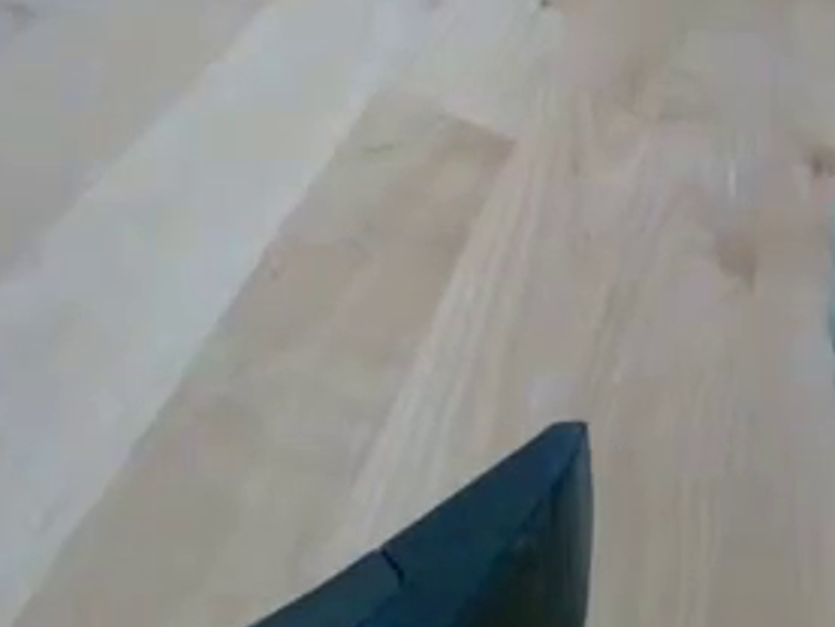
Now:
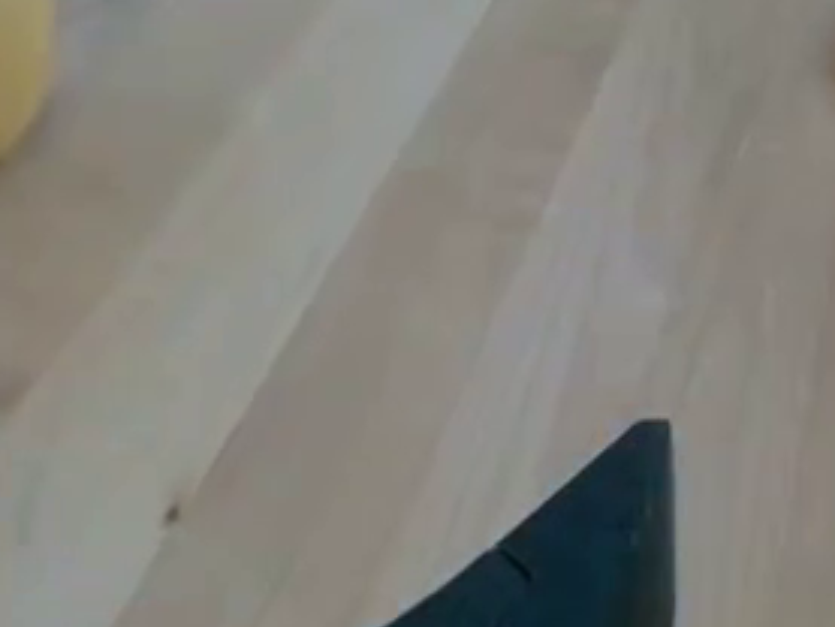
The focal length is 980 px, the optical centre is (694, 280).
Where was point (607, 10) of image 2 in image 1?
[465, 183]
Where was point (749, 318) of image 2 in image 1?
[627, 588]
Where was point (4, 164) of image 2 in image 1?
out of view
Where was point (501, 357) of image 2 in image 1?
out of view
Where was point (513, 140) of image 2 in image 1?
[339, 352]
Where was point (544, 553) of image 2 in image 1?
on the gripper
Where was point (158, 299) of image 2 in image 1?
out of view
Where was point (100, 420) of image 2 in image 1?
out of view
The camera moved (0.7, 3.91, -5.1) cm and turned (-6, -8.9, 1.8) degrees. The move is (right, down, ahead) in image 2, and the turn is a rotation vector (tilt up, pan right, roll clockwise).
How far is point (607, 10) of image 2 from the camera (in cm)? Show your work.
In image 1: (465, 183)
Lens distortion: small
Corrected for the turn = (465, 183) rotated by (6, 8.9, -1.8) degrees = (614, 86)
Disparity in y = 86 − 10 = 76 px
Pixels from centre = 86 − 280 = -194 px
Depth = (focal length × move down − pixels from centre × move ahead) ÷ disparity = (980 × 3.91 − (-194) × (-5.1)) ÷ 76 = (3831.8 − 989.4) ÷ 76 = 2842.4 ÷ 76 = 37.4 cm
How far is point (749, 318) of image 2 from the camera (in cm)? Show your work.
In image 1: (627, 588)
Lens distortion: small
Corrected for the turn = (627, 588) rotated by (6, 8.9, -1.8) degrees = (787, 478)
Disparity in y = 478 − 318 = 160 px
Pixels from centre = 478 − 280 = 198 px
Depth = (focal length × move down − pixels from centre × move ahead) ÷ disparity = (980 × 3.91 − 198 × (-5.1)) ÷ 160 = (3831.8 − (-1009.8)) ÷ 160 = 4841.6 ÷ 160 = 30.3 cm
